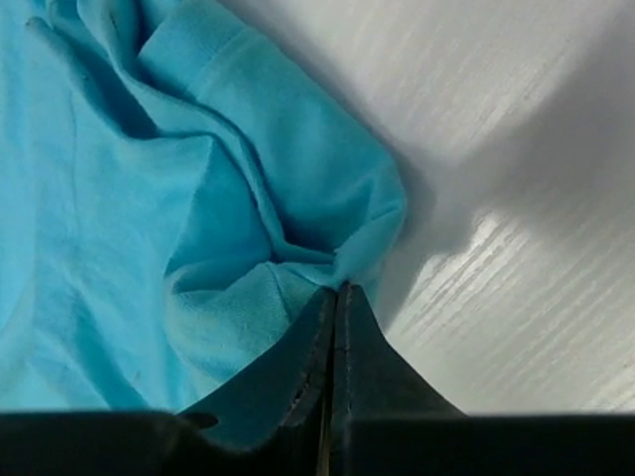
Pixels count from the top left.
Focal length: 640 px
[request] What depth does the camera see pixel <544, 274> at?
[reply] 0.163 m
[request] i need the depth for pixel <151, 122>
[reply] 0.190 m
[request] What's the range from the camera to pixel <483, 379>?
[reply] 0.188 m
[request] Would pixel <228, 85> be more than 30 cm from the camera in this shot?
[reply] no
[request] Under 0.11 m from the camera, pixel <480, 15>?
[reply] no
